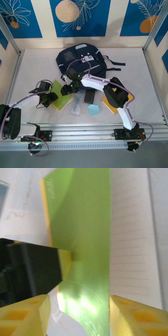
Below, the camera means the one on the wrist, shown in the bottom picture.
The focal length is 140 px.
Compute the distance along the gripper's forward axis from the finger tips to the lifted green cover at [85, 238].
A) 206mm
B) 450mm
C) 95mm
C) 95mm
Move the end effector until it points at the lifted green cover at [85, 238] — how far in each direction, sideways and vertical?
8mm to the right / 10mm up
